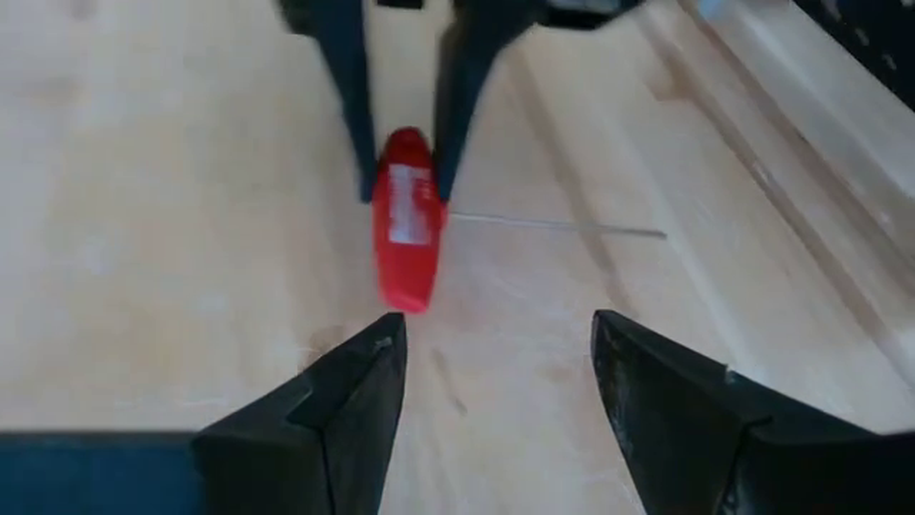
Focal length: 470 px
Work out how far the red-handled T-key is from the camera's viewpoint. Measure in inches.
6.6 inches
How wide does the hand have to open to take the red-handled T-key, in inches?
1.0 inches
